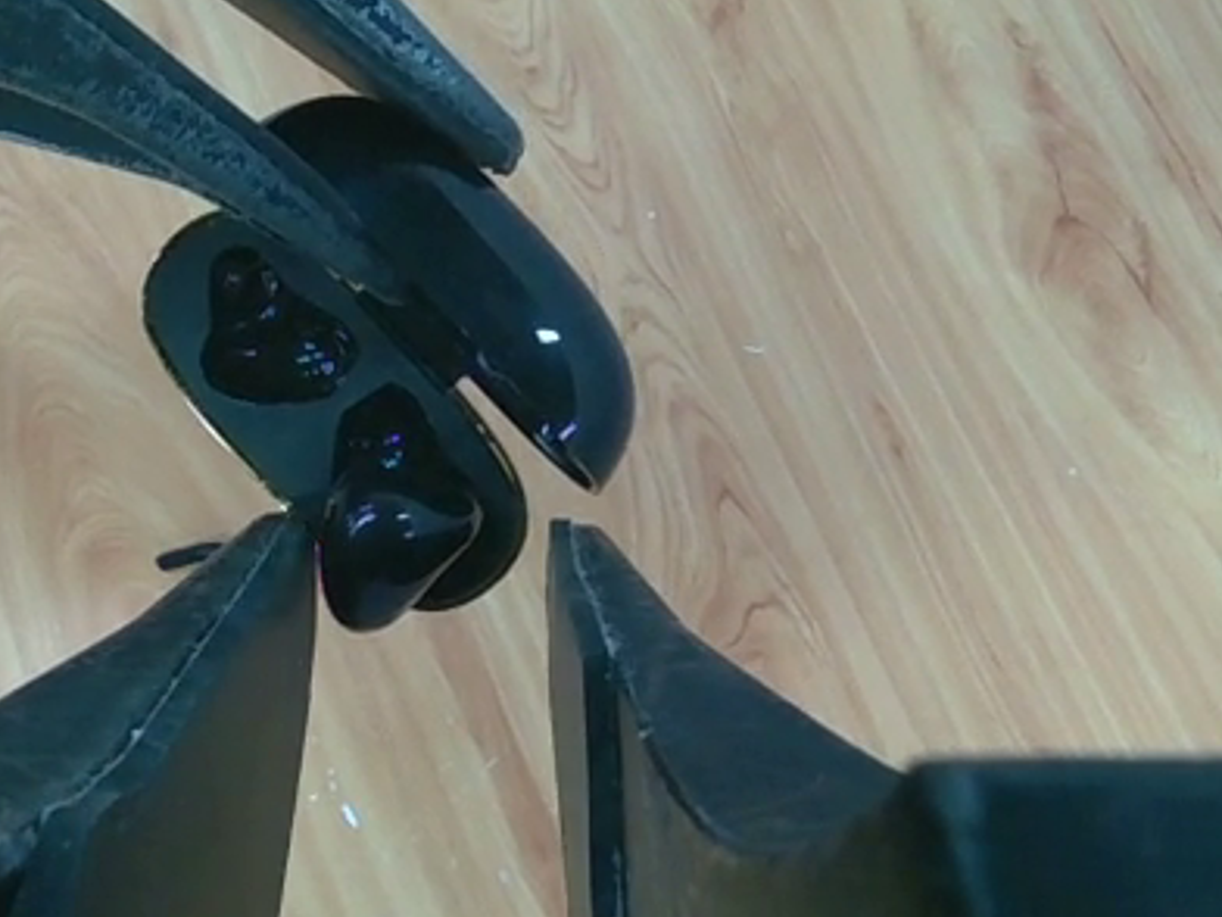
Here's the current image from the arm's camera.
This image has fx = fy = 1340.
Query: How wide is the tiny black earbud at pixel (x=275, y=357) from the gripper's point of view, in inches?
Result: 0.7 in
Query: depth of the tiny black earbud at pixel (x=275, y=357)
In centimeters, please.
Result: 14.9 cm
